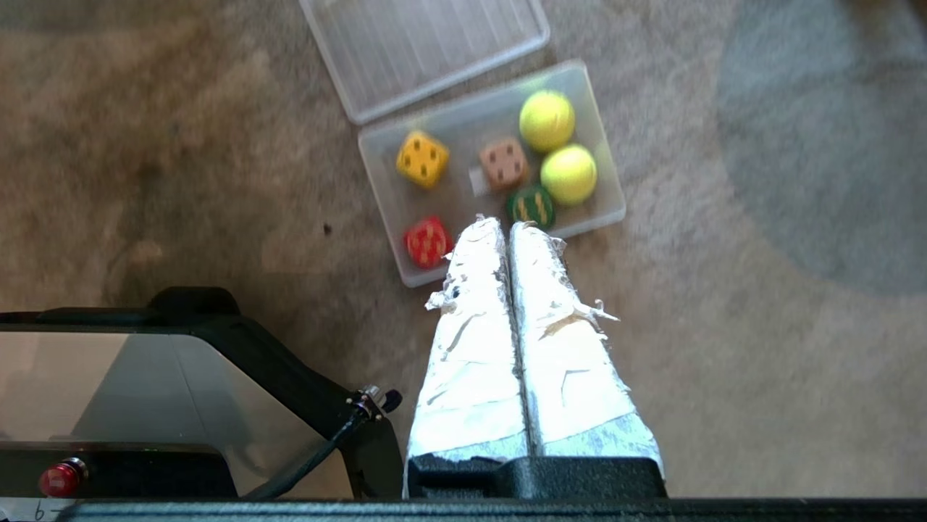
A grasp on the yellow die at (423, 153) requires a jaw opening of about 6 cm.
